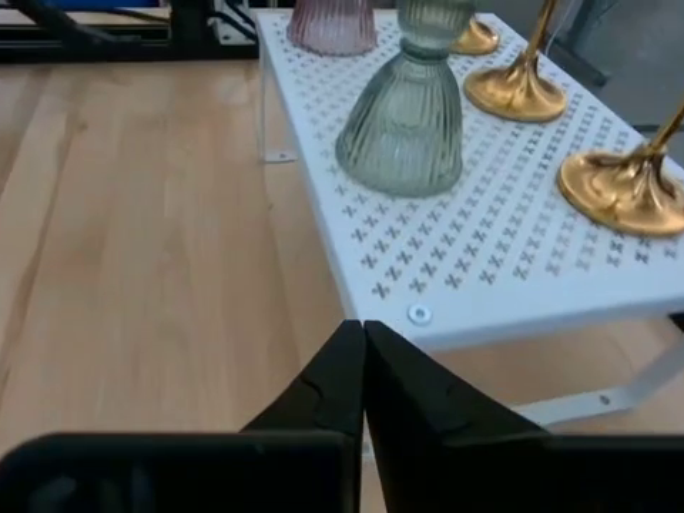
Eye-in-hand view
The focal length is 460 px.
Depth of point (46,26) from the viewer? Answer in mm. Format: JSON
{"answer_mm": 528}
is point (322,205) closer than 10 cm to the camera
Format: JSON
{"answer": false}
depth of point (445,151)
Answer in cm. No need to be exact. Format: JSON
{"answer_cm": 23}
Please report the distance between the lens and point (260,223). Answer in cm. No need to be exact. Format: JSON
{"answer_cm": 40}
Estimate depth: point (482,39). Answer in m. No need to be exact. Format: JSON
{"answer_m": 0.36}
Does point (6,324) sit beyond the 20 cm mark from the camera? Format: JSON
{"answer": true}
